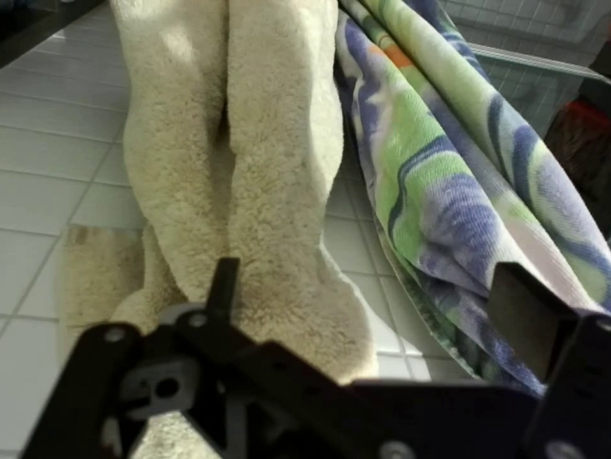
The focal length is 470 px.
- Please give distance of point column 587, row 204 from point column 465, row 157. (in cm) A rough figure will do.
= 134
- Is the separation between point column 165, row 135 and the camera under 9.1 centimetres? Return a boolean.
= false
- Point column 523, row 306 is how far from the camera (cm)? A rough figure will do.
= 14
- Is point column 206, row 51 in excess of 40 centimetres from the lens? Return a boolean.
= false
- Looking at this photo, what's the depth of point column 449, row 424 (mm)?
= 86
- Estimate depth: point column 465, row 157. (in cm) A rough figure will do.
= 31
